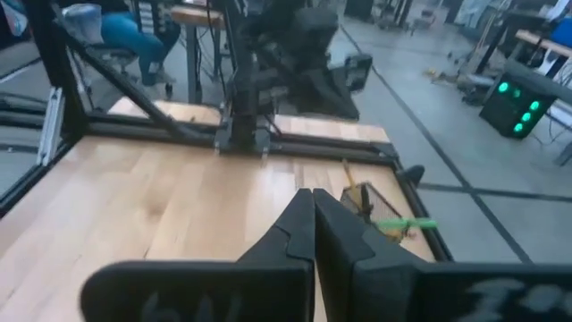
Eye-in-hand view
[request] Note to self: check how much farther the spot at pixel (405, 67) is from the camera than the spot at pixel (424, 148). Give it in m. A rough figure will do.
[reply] 1.7 meters
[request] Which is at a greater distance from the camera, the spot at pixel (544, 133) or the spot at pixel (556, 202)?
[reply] the spot at pixel (544, 133)
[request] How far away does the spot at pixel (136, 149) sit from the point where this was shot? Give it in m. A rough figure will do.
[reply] 0.6 meters
